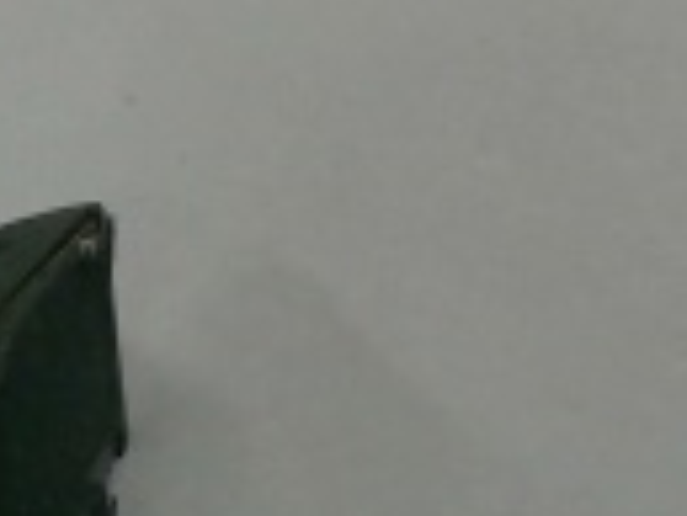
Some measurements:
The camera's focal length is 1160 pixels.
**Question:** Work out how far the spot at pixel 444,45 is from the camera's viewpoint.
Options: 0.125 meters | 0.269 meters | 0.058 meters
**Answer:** 0.125 meters

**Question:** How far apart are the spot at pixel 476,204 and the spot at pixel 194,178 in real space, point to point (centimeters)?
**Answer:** 2.9 centimeters.

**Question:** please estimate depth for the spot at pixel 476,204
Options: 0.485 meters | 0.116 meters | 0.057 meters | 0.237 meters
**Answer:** 0.116 meters

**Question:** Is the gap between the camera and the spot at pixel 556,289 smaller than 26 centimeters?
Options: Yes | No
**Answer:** Yes

